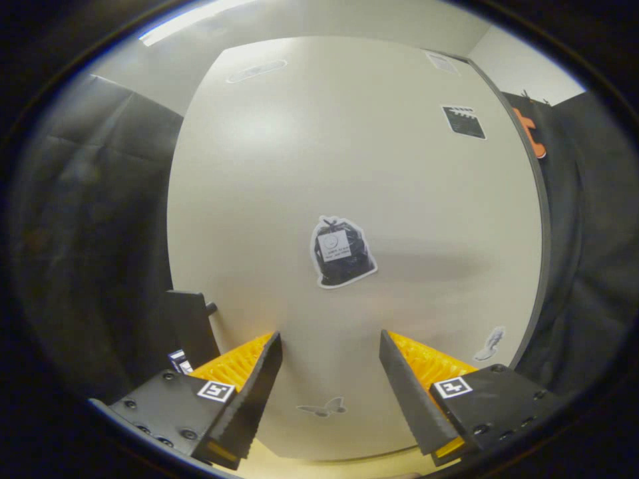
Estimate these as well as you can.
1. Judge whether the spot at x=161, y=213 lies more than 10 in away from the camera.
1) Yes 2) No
1
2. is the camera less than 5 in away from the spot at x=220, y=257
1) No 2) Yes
1
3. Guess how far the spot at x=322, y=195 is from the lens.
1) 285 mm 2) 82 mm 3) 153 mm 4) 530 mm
3
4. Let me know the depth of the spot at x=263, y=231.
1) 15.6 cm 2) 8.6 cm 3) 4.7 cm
1
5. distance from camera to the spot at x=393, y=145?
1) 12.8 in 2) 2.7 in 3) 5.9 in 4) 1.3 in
3
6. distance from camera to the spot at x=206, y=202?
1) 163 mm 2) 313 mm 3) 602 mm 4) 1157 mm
1
